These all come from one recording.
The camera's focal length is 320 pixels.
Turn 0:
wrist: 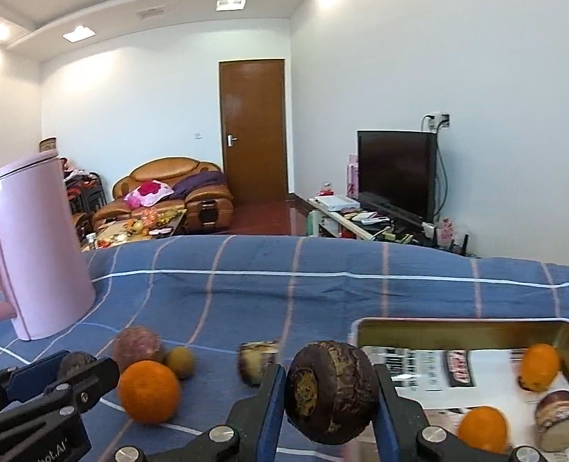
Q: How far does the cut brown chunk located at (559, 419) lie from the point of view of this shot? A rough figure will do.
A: 11cm
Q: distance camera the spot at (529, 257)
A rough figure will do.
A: 98cm
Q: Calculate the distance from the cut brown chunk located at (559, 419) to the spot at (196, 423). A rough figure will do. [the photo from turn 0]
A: 24cm
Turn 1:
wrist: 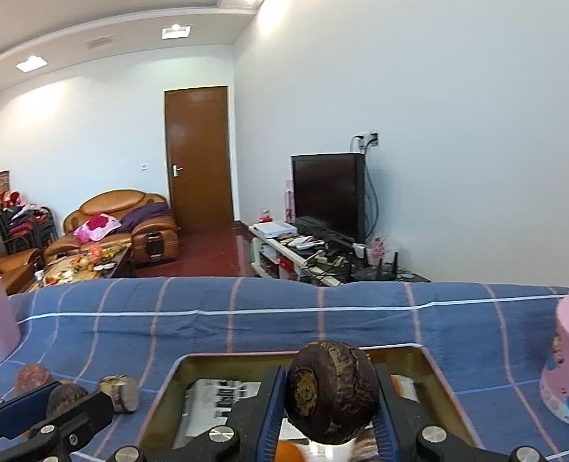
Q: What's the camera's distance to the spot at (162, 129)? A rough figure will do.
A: 399cm
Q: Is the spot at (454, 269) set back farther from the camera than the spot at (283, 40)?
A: no
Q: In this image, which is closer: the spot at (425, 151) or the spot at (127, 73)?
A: the spot at (425, 151)
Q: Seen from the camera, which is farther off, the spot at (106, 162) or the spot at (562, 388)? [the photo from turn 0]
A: the spot at (106, 162)
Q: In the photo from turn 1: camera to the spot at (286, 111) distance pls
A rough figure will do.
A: 258cm
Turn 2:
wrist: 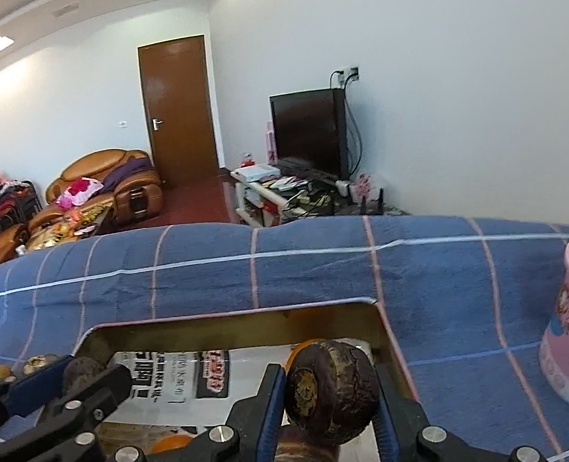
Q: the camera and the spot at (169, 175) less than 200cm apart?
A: no
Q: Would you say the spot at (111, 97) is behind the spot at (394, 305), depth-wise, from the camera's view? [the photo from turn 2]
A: yes
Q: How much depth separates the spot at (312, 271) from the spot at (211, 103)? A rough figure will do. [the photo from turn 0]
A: 370cm
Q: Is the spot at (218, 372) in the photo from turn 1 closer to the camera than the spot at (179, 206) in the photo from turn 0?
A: yes
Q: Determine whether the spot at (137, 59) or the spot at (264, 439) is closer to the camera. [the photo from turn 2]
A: the spot at (264, 439)
